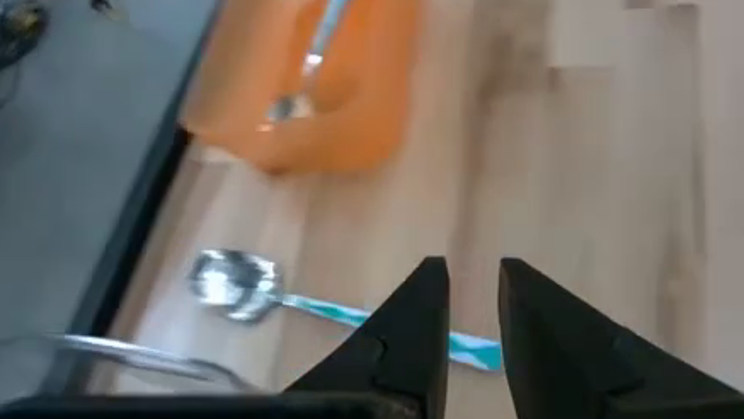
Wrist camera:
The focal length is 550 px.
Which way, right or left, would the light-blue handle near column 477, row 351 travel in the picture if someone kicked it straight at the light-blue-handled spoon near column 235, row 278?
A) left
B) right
A
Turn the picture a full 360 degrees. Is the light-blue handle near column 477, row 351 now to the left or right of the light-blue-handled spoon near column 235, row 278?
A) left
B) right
B
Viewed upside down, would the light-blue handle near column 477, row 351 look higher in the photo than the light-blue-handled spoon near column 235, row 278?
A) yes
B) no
A
